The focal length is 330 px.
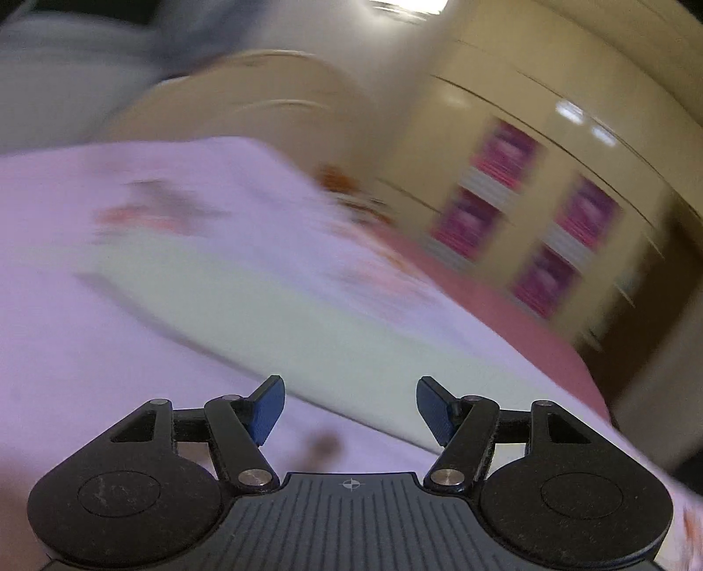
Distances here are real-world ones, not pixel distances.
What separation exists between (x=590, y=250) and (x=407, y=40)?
6.417 ft

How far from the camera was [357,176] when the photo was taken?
6.840ft

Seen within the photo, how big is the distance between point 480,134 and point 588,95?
1.000 m

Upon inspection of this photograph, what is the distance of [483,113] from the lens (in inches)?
80.28

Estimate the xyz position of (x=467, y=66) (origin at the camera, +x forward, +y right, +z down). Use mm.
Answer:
(1944, 869, -1854)

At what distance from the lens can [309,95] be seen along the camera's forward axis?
116.3 cm

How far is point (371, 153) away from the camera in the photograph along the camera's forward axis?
2.028 m

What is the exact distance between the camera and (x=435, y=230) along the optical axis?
245.8 centimetres

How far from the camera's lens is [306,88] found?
1117mm

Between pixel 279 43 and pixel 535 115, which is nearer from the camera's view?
pixel 279 43

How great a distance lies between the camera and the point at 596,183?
73.11 inches

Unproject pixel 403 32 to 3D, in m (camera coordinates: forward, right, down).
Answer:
(1.377, 0.275, -1.550)

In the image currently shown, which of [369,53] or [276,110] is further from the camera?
[369,53]

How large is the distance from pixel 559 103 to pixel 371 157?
5.047 ft

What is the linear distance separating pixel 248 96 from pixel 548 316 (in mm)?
2478

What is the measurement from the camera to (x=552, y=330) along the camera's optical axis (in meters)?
2.323

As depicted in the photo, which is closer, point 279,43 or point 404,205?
point 279,43
